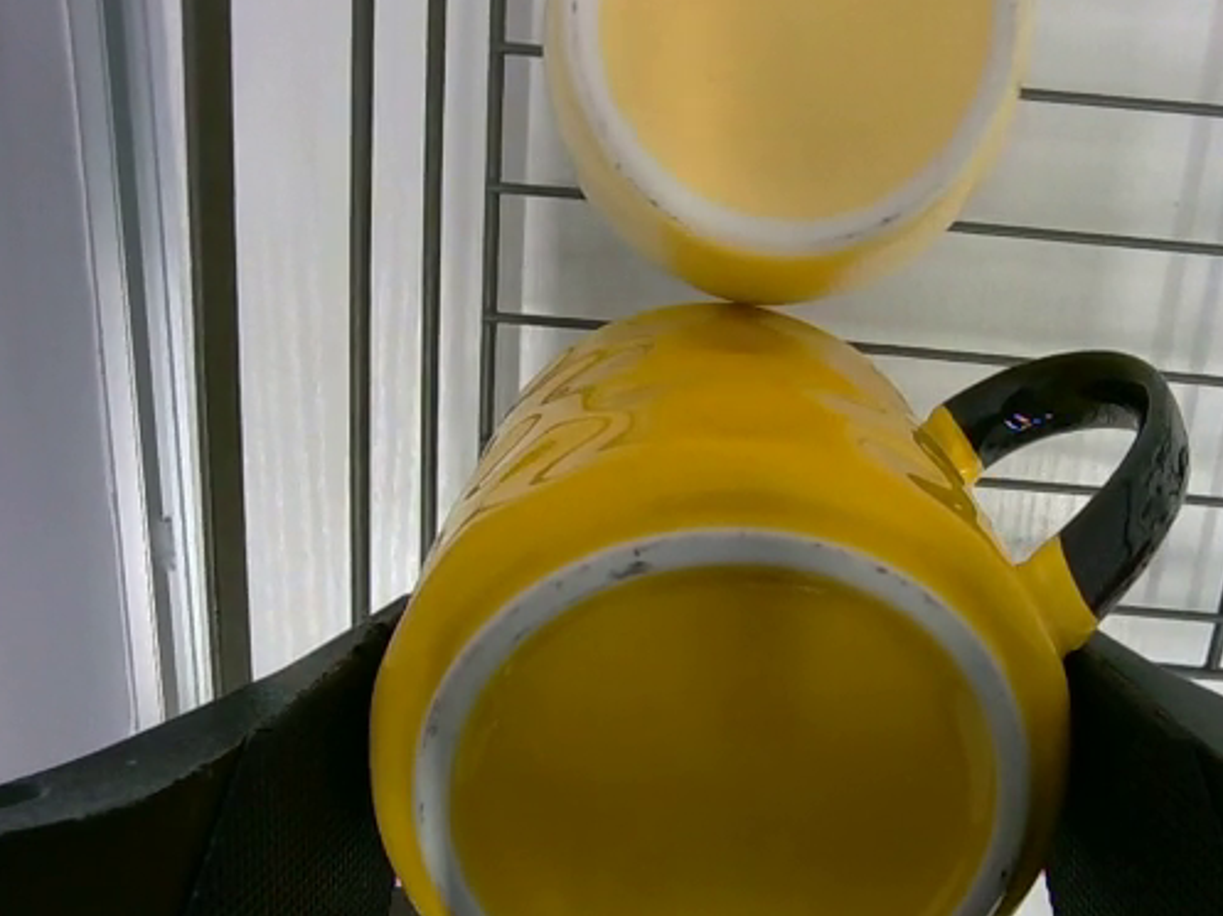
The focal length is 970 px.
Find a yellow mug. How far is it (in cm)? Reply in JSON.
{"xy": [719, 707], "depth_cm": 9.6}
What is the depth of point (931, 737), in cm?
9.7
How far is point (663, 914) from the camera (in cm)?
10.4
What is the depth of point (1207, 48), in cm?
22.7
